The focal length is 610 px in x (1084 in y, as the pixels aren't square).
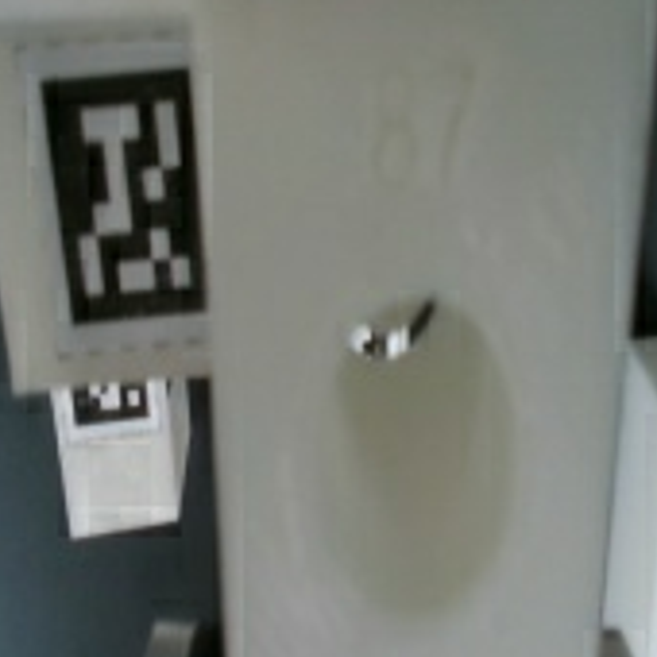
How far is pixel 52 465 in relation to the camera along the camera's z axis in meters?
0.207

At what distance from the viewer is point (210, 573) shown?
218 mm

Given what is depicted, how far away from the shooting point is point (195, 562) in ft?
0.711

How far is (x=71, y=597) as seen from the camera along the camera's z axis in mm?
219

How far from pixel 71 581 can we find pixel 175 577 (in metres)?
0.036

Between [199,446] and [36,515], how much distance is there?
2.27 inches

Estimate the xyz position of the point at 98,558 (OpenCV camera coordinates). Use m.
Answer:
(-0.080, 0.045, 0.215)

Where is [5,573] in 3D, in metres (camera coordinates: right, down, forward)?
(-0.113, 0.048, 0.216)

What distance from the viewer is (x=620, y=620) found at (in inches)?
8.30

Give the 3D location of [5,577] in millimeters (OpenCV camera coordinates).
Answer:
(-113, 49, 216)

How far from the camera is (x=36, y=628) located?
0.221 m

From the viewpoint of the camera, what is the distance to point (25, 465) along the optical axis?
0.206 metres

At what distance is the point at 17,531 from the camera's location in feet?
0.696

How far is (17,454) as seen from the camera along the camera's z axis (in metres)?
0.205
